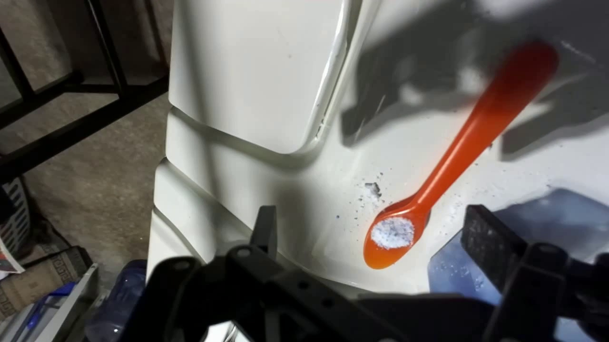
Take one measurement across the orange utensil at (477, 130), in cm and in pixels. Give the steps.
Actual size: about 16.0 cm
Opposite edges: (367, 264), (548, 45)
Size in the image = sqrt((548 - 367)^2 + (264 - 45)^2) = 284 px
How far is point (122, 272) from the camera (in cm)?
172.8
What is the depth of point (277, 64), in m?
0.21
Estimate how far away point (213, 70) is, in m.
0.24
